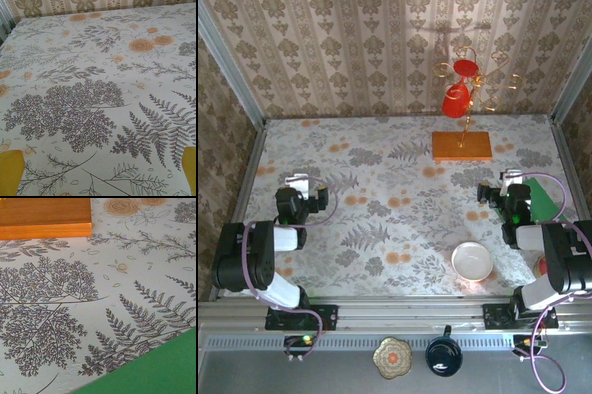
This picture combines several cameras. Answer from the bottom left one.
Query: Camera view: the green paper @ column 170, row 369 left or right of the gripper?
Result: Right.
Query: Is the green paper @ column 170, row 369 still farther away than 0.1 meters along the line the tool tip is pointing?
Result: No.
Query: From the wrist camera's point of view, how high or low is the green paper @ column 170, row 369 relative to the gripper's aim (m)? A rough figure will do.
Result: 0.06 meters down.
